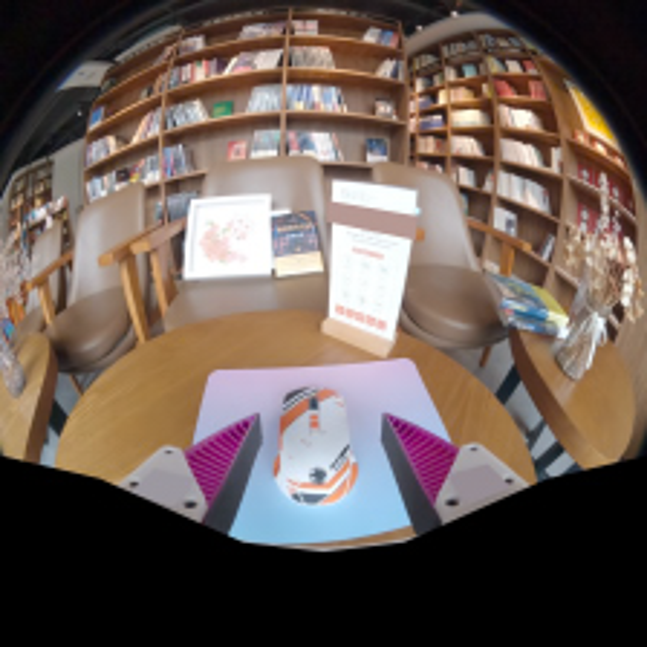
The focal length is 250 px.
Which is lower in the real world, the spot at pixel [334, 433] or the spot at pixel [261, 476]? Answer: The spot at pixel [261, 476].
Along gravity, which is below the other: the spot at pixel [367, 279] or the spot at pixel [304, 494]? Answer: The spot at pixel [304, 494].
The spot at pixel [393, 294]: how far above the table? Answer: 3.3 in.
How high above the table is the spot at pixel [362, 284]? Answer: 3.3 in.
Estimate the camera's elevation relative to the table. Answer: 8.9 in.
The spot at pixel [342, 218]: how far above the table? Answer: 6.4 in.
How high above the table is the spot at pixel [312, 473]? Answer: 1.5 in.
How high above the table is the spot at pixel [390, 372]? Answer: 0.0 in.
